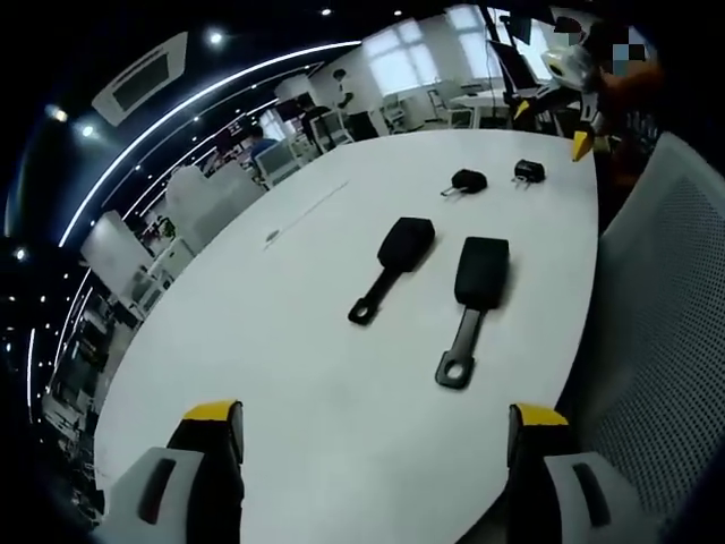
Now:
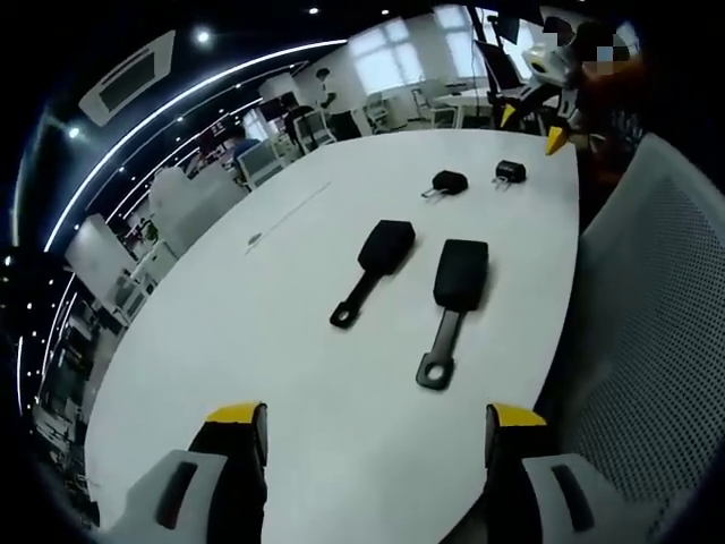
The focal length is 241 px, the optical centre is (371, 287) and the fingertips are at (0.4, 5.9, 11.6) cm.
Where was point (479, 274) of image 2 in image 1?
[500, 272]
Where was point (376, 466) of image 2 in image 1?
[392, 466]
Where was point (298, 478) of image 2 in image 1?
[309, 477]
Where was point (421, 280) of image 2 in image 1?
[442, 278]
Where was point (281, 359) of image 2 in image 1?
[297, 356]
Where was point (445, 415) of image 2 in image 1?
[465, 415]
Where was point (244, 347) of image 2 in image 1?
[259, 343]
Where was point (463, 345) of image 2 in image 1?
[484, 343]
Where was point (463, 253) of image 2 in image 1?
[484, 251]
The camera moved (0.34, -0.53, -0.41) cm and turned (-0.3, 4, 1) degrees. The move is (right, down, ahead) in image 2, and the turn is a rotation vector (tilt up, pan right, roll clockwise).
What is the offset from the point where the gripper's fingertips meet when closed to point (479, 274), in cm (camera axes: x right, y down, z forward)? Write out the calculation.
In image 1: (500, 272)
Lens distortion: small
Corrected for the turn = (500, 272) rotated by (0.3, -4, -1) degrees = (479, 269)
Shift in y = 269 - 274 = -5 px, too small to triangulate
Depth ≈ 21.4 cm
Right of the camera ≈ 10.3 cm
Down from the camera ≈ -1.2 cm
From the fingertips = (right, down, depth) - fingertips = (10.3, -1.2, 21.4) - (0.4, 5.9, 11.6) = (9.9, -7.1, 9.8) cm
Would the fingertips close on that exact spot? no
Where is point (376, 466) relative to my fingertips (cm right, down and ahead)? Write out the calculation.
In image 1: (392, 466)
Lens distortion: too large to triangulate
Depth ≈ 15.2 cm
Right of the camera ≈ 0.4 cm
Down from the camera ≈ 14.2 cm
From the fingertips = (right, down, depth) - fingertips = (0.4, 14.2, 15.2) - (0.4, 5.9, 11.6) = (0.0, 8.3, 3.6) cm
Would the fingertips close on that exact spot? no
